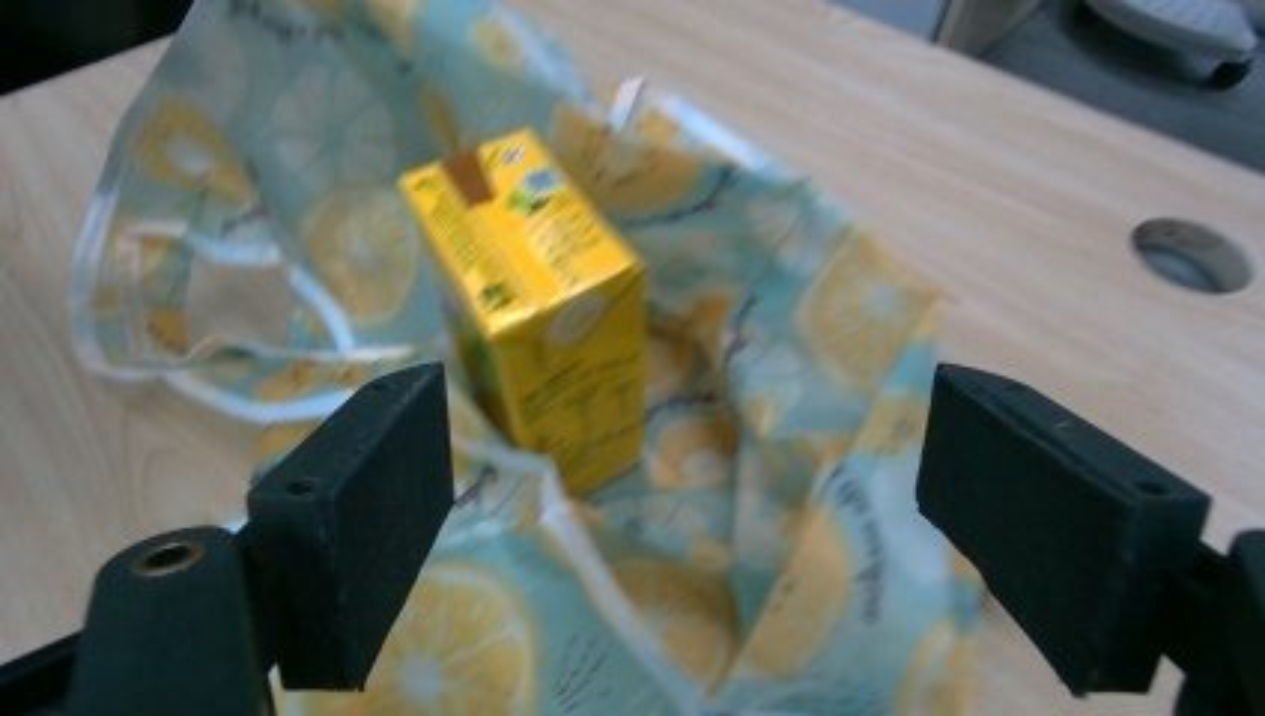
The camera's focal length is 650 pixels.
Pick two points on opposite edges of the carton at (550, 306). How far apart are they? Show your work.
Real size ≈ 11.4 cm
Endpoints: (490, 140), (611, 474)
Apparent size = √((611 - 490)² + (474 - 140)²) = 355 px
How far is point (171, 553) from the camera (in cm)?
6.1
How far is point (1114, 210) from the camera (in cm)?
31.9
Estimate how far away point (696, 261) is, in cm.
21.7
